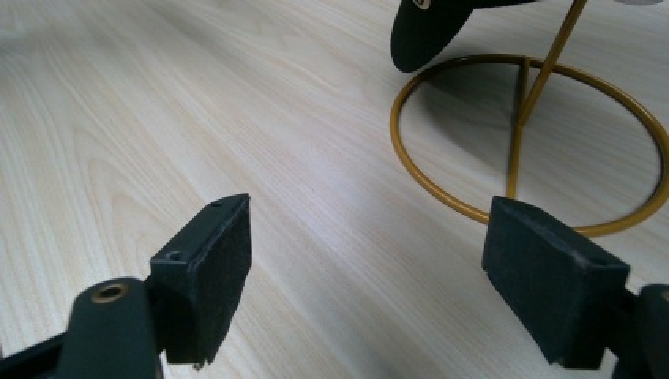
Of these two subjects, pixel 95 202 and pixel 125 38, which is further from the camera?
pixel 125 38

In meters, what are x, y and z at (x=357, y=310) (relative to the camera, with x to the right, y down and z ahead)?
(0.010, 0.054, 0.153)

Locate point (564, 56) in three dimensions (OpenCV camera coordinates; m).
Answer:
(0.177, -0.103, 0.262)

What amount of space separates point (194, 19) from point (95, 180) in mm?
210

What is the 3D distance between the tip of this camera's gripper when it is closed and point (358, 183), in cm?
8.5

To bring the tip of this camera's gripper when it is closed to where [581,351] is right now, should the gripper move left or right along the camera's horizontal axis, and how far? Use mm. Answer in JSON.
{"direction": "right", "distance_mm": 41}

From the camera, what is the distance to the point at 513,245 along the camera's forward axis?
0.283ft

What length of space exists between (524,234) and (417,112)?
0.162 metres

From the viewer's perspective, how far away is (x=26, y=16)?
0.372 metres

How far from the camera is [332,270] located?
165 mm

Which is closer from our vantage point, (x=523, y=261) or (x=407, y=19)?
(x=523, y=261)

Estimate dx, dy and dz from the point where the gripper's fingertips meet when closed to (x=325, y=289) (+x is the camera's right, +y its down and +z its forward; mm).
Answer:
(-13, 40, 47)

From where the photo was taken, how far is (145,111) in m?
0.253

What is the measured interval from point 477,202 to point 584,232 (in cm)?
5.1

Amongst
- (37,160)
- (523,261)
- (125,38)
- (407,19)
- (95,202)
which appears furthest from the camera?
(125,38)

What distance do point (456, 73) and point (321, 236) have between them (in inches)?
6.61

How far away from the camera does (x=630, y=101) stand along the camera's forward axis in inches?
8.67

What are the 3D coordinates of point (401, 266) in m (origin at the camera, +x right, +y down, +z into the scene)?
(0.032, 0.037, 0.164)

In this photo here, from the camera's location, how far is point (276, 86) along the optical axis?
0.261 metres

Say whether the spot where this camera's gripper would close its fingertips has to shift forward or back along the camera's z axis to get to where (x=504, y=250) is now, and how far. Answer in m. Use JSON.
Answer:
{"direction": "back", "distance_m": 0.022}

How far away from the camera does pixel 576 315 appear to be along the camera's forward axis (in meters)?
0.066

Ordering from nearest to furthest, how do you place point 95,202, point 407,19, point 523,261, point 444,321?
point 523,261
point 444,321
point 407,19
point 95,202

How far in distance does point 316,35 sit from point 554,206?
0.234 m

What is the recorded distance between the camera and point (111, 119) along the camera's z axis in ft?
0.818

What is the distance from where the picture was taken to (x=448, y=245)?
16.9cm

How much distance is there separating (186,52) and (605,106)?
0.325 m
